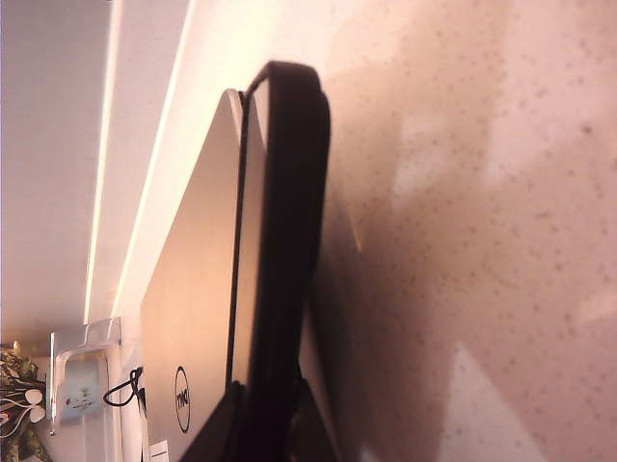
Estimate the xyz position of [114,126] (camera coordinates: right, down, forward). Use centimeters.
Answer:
(-20.1, -10.4, 44.2)

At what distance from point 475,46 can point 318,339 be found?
4.08 inches

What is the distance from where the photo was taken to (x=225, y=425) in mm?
82

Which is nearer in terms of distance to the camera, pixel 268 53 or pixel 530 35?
pixel 530 35

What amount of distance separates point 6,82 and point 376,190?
0.40m

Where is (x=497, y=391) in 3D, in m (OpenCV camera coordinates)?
(0.039, 0.034, 0.093)

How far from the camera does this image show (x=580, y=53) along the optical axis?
0.08 meters

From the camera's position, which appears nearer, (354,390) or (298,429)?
(298,429)

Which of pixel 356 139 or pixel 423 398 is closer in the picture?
pixel 423 398

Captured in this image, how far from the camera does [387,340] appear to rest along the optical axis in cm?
12.3

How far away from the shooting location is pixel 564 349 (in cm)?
8.0

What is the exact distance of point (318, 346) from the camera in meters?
0.15

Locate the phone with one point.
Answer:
(284, 231)

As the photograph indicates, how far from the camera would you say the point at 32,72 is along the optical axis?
14.86 inches

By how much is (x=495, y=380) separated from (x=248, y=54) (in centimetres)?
17.6

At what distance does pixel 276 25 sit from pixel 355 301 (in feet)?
0.39

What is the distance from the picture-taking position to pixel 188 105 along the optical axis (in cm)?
30.1

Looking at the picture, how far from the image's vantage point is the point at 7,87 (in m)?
0.38
